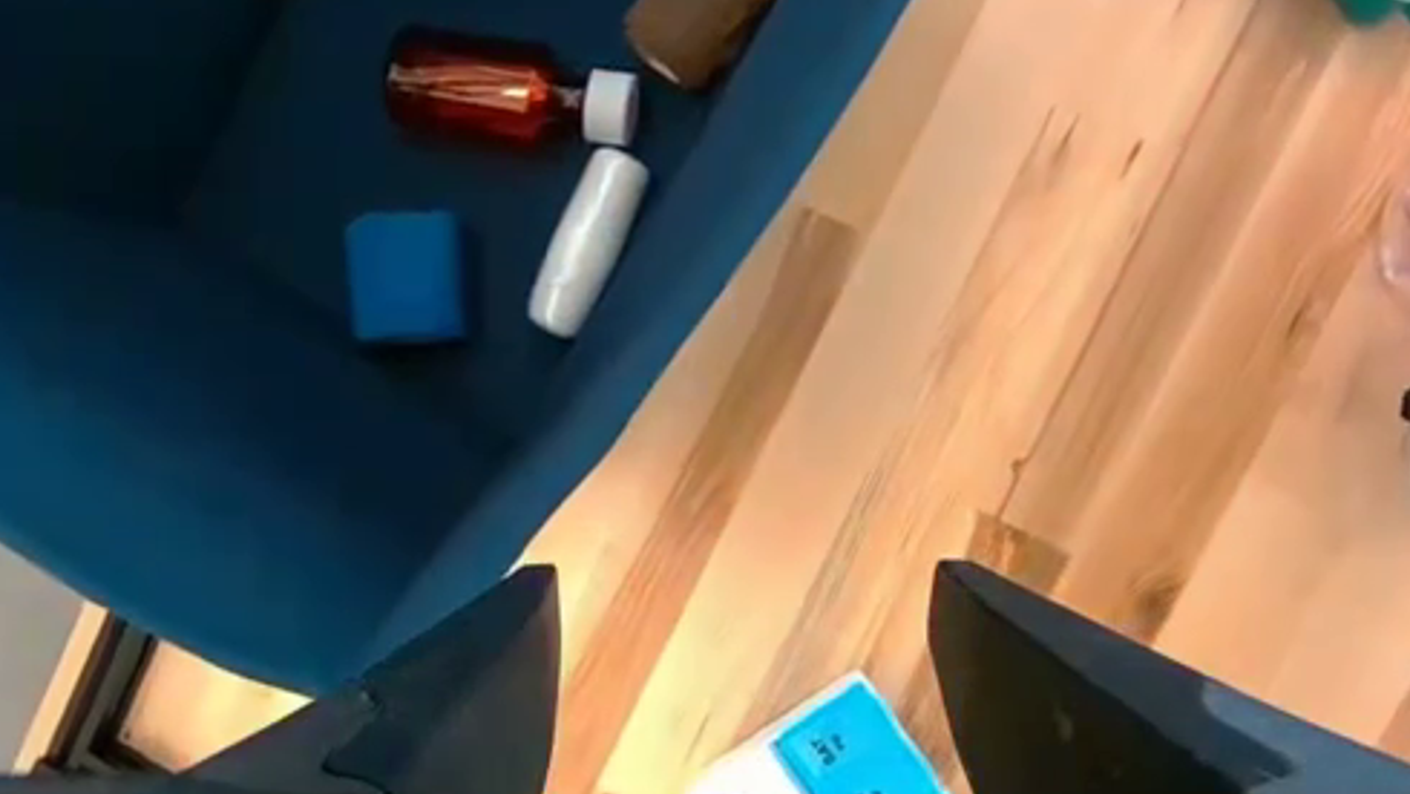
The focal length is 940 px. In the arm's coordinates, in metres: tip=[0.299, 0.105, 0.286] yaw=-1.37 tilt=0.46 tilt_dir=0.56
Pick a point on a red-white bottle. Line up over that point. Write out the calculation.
Red-white bottle: at (481, 90)
Going straight down, the gripper lands at: (815, 542)
Gap right in the picture ≈ -0.136 m
Gap up in the picture ≈ 0.191 m
Picture right, in the arm's axes = (cos(yaw), sin(yaw)) = (cos(-1.37), sin(-1.37)) = (0.199, -0.980)
Picture up, in the arm's axes = (-sin(yaw), cos(yaw)) = (0.980, 0.199)
Move = gap right * picture right + gap up * picture up = -0.136 * (0.199, -0.980) + 0.191 * (0.980, 0.199) = (0.160, 0.171) m
Goal = tip + move = (0.299, 0.105) + (0.160, 0.171) = (0.459, 0.276) m
Distance to move = sqrt(0.160^2 + 0.171^2) = 0.234 m
Lined up before the move (within 0.02 m)? 0.234 >= 0.02, so no
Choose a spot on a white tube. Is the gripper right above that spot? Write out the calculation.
White tube: at (588, 240)
Going straight down, the gripper lands at: (815, 542)
Gap right in the picture ≈ -0.092 m
Gap up in the picture ≈ 0.127 m
Picture right, in the arm's axes = (cos(yaw), sin(yaw)) = (cos(-1.37), sin(-1.37)) = (0.199, -0.980)
Picture up, in the arm's axes = (-sin(yaw), cos(yaw)) = (0.980, 0.199)
Move = gap right * picture right + gap up * picture up = -0.092 * (0.199, -0.980) + 0.127 * (0.980, 0.199) = (0.106, 0.115) m
Goal = tip + move = (0.299, 0.105) + (0.106, 0.115) = (0.405, 0.220) m
Distance to move = sqrt(0.106^2 + 0.115^2) = 0.156 m
Lined up (within 0.02 m)? 0.156 >= 0.02, so no
